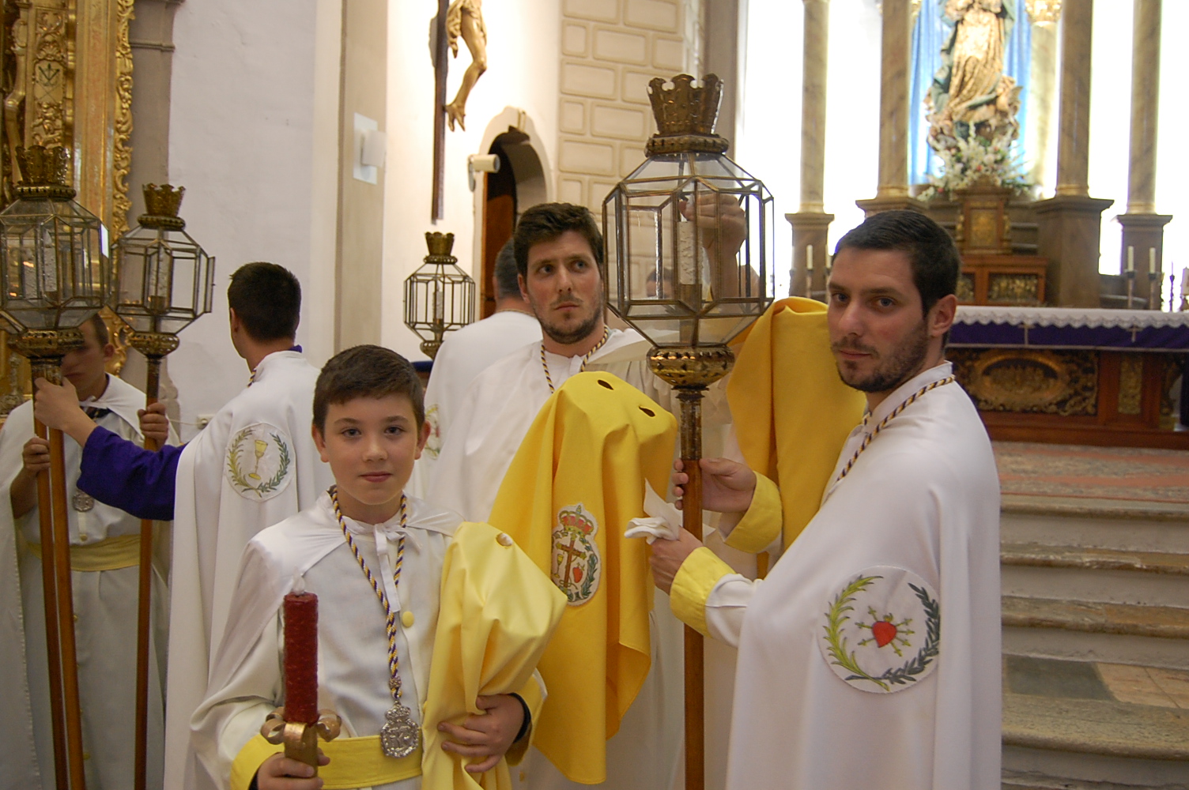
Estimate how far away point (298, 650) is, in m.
1.144
